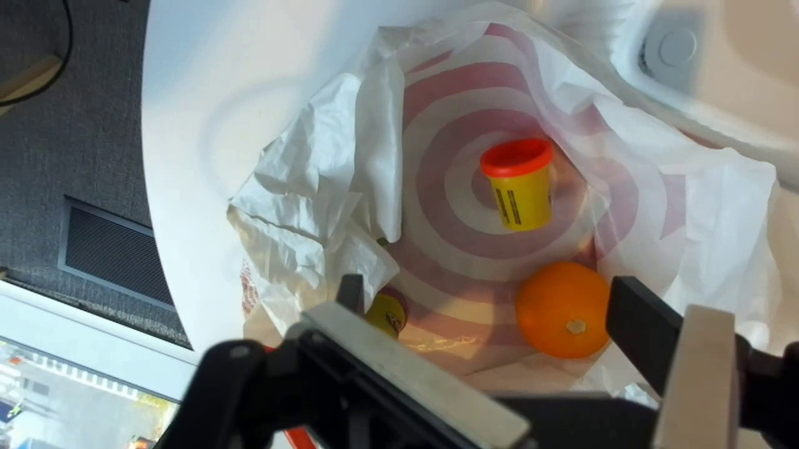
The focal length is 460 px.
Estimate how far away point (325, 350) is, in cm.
10.6
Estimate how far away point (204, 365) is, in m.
0.097
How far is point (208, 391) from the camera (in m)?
0.089
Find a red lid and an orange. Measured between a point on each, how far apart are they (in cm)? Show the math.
Red lid: pixel (517, 158), depth ~ 32.4 cm
Orange: pixel (564, 294), depth ~ 34.8 cm
Difference across the image ~ 10.8 cm
Depth difference = 34.8 - 32.4 = 2.4 cm
Total distance = sqrt(difference across the image**2 + depth difference**2) = sqrt(10.8**2 + 2.4**2) = 11.1 cm
